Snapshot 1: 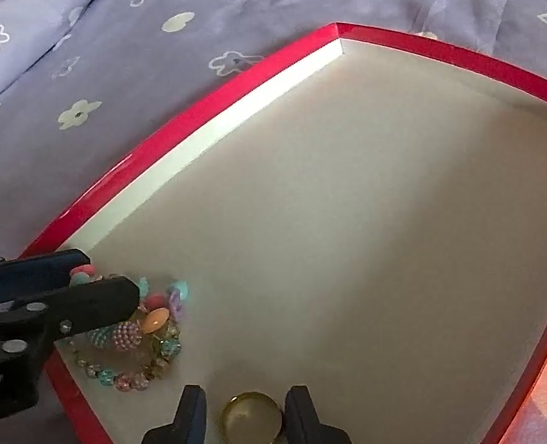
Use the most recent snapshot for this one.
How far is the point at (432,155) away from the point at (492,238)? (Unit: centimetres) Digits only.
5.9
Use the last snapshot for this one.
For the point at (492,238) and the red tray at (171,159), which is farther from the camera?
red tray at (171,159)
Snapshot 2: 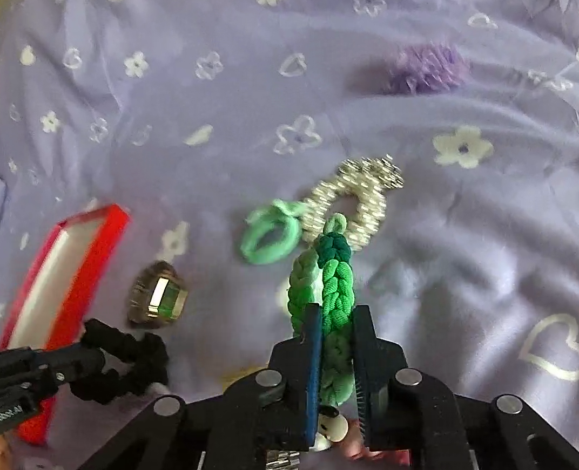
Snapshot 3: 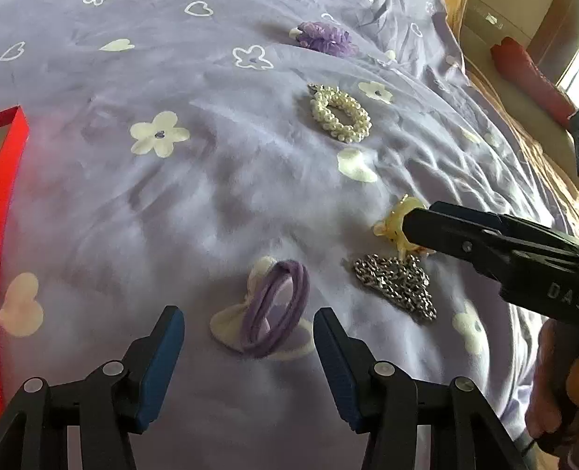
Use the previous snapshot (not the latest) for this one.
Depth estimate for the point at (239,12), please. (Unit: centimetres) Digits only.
40.8
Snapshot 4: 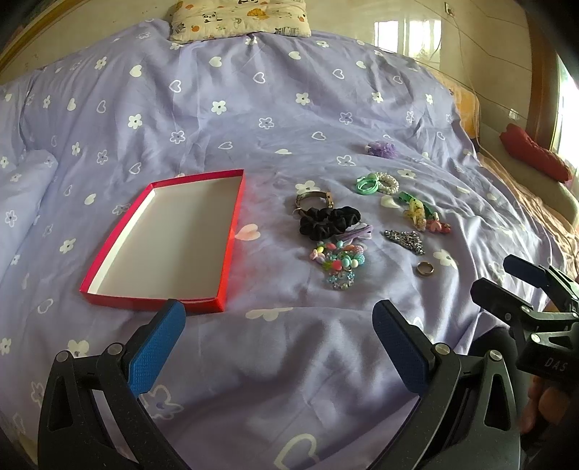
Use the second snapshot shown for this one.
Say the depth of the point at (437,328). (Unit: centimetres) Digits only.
14.4
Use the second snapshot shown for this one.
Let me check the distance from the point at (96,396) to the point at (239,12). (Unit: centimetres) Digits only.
49.2
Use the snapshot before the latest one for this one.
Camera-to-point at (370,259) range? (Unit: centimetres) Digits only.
18.0
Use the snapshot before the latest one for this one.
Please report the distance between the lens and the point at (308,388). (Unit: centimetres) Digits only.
12.3
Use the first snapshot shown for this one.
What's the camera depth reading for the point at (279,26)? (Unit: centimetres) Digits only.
31.6
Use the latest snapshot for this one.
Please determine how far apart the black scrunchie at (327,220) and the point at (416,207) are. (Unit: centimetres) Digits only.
15.5
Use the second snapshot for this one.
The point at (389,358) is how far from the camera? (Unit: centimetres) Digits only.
8.2
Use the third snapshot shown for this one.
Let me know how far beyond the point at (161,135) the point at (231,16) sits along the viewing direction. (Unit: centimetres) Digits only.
12.2
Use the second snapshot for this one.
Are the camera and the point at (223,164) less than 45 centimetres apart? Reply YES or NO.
YES
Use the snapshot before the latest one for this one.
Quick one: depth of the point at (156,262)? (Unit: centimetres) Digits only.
13.9
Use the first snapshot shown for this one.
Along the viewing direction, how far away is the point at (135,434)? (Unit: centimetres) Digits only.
12.2
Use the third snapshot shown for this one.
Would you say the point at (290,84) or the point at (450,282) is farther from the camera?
point at (290,84)
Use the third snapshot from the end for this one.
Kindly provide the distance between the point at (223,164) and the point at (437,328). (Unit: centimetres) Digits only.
24.4
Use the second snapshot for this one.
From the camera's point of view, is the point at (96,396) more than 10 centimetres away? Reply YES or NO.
YES
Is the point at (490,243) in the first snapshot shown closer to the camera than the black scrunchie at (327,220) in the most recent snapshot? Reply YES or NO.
YES
